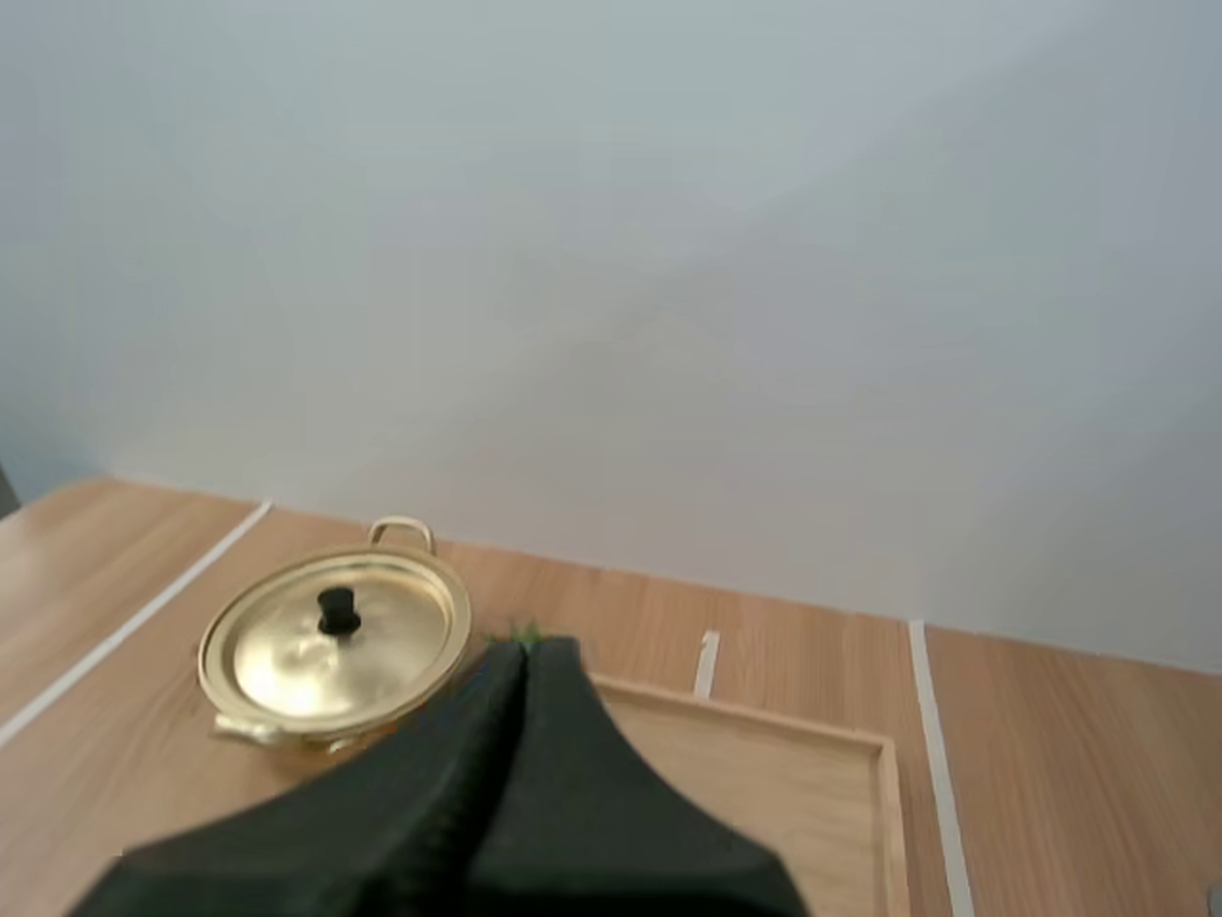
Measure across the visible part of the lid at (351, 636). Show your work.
Actual size ≈ 16.7 cm
Edges: (216, 704), (461, 583)
Size in the image = √((461 − 216)² + (704 − 583)²) = 273 px
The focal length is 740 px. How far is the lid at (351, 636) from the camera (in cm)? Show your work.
Depth = focal length × actual size ÷ size in the image = 740 × 16.7 ÷ 273 = 45.3 cm
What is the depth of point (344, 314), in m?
0.603
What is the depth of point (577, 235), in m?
0.527
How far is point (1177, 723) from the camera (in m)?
0.531
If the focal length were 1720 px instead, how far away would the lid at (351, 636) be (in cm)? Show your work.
Depth = focal length × actual size ÷ size in the image = 1720 × 16.7 ÷ 273 = 105.2 cm
